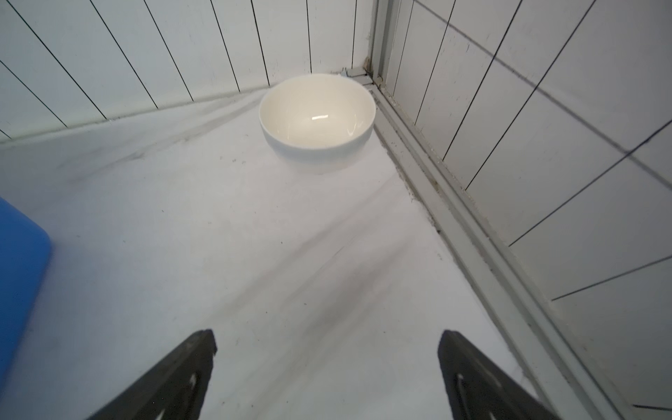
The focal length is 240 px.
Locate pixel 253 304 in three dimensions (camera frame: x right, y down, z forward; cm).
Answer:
(-6.4, 7.5, 20.1)

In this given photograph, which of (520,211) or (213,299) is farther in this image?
(520,211)

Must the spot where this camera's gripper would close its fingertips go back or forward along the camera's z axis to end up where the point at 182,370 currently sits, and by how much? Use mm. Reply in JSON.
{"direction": "back", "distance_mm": 23}

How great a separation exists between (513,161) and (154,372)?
32.3 centimetres

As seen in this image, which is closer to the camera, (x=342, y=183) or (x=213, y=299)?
(x=213, y=299)

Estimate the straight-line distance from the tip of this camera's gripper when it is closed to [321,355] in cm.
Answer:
10.0

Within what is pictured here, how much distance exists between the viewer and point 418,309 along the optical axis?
0.198 metres

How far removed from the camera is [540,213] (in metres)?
0.237

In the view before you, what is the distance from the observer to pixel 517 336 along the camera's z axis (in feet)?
0.631

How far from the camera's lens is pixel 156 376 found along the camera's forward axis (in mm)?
66

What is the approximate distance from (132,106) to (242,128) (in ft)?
0.603

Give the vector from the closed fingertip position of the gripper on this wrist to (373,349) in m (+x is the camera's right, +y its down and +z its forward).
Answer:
(0.034, 0.050, 0.086)

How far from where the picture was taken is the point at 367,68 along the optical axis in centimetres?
42.2

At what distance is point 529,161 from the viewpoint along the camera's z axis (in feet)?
0.782

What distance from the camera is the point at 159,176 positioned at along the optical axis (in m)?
0.285

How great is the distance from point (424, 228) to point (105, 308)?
0.300 meters

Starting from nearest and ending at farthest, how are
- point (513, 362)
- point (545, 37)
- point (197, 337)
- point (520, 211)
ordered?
point (197, 337) < point (513, 362) < point (545, 37) < point (520, 211)

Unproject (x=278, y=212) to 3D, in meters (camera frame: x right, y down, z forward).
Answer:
(-0.053, 0.002, 0.252)

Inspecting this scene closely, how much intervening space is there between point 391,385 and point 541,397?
111 millimetres

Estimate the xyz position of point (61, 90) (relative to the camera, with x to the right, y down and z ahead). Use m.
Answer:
(-0.363, -0.153, 0.320)

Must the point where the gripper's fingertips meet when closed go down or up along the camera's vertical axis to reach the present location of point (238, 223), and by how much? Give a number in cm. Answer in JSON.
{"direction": "up", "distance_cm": 3.7}

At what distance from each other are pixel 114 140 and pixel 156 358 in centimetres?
30.0

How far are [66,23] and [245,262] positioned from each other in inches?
14.07

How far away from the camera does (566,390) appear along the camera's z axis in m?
0.173

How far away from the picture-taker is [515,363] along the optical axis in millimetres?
180

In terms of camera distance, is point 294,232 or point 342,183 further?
point 342,183

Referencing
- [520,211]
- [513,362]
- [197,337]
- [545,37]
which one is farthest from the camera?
[520,211]
